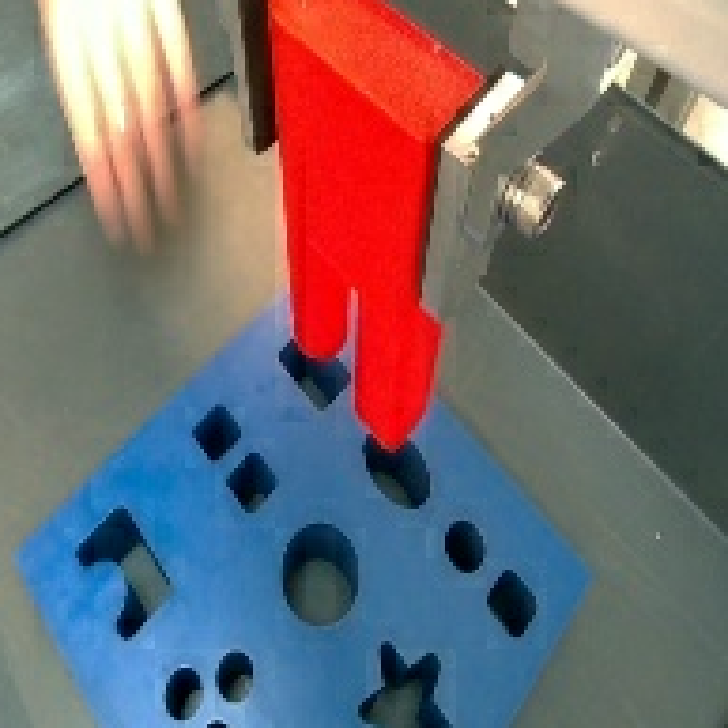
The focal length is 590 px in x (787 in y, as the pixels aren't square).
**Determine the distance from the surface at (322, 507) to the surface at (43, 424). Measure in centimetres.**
Best guess: 21.0 cm.

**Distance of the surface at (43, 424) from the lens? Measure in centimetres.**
Its depth is about 40.0 cm.

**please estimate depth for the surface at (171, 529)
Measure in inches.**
Looks like 13.0 in.

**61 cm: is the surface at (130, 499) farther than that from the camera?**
no

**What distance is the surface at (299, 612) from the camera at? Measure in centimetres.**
Approximately 36.5 cm.

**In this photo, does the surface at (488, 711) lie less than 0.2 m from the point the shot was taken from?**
no

